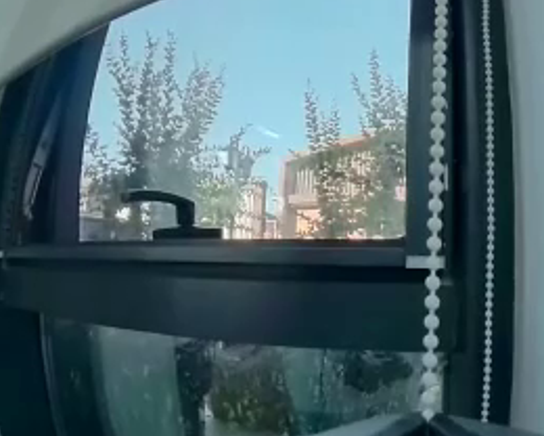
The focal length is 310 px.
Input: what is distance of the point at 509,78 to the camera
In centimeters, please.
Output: 18.6 cm.
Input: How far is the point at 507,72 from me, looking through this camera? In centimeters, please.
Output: Somewhere near 18.6 cm.
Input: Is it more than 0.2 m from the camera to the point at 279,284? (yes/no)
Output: Yes
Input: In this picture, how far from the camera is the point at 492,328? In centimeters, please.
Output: Roughly 16.4 cm.
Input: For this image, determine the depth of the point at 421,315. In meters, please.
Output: I'd say 0.235 m.
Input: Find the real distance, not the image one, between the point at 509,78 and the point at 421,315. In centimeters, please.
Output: roughly 20.8 cm
